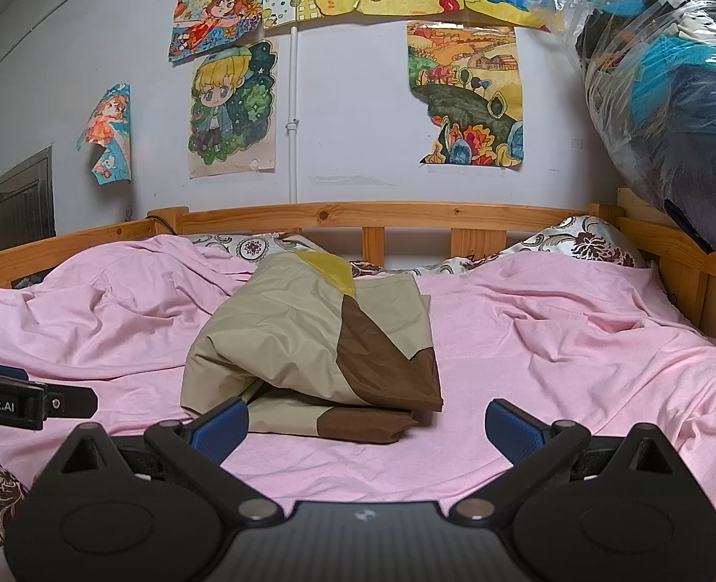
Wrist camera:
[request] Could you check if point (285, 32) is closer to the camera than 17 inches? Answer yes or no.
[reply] no
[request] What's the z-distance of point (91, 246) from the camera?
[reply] around 24.9 inches
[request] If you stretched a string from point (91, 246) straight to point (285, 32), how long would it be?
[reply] around 27.3 inches
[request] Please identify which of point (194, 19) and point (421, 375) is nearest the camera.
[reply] point (421, 375)
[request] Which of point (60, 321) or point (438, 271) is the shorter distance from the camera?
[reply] point (60, 321)
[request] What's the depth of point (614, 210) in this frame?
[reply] around 25.8 inches
